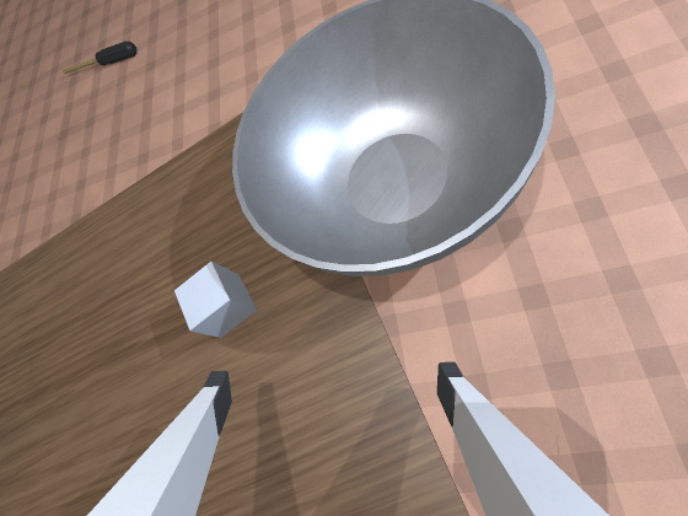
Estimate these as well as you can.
Prompt: In terms of depth, which comes first from the camera: the cube at (x=214, y=300) or the screwdriver at (x=108, y=55)?
Response: the cube

Prompt: How much more remote from the camera is the bowl at (x=394, y=132) than the point at (x=391, y=435)?
Response: 5.2 cm

Prompt: Estimate depth: the point at (x=263, y=430).
Response: 21.2 cm

Prompt: How much farther from the viewer is the point at (x=122, y=134) than the point at (x=317, y=383)?
Response: 14.2 cm

